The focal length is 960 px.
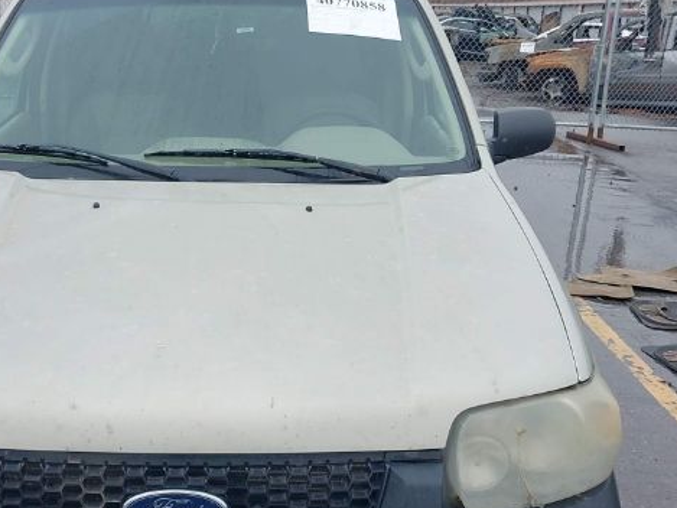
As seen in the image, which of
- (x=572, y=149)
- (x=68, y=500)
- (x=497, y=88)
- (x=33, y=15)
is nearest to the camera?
(x=68, y=500)

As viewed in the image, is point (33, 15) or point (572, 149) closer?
point (33, 15)

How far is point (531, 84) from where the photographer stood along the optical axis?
58.3 ft

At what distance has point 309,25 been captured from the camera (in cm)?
339

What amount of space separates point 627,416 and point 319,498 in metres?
3.02

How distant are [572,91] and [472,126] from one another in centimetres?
1488

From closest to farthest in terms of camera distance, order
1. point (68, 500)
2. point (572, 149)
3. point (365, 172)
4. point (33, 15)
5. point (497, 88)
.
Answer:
point (68, 500), point (365, 172), point (33, 15), point (572, 149), point (497, 88)

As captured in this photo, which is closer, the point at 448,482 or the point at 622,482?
the point at 448,482

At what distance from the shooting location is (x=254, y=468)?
1.91 metres

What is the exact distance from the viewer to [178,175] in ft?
9.22

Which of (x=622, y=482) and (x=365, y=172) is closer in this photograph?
(x=365, y=172)

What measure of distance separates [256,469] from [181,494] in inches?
6.2

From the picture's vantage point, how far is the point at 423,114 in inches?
130

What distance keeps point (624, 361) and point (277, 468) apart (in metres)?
3.76

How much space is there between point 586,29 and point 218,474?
18.2 metres

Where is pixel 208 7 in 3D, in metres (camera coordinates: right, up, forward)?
(-0.46, 0.86, 3.40)

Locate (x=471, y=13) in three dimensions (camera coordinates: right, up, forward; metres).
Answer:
(3.40, 6.23, 25.81)

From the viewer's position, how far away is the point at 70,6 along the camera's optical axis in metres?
3.45

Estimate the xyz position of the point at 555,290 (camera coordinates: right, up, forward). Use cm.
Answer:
(54, -9, 245)

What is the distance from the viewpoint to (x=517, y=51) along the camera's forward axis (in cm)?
1842

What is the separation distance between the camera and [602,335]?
224 inches

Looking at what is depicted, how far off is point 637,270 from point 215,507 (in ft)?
18.6

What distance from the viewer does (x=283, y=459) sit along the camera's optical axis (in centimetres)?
191
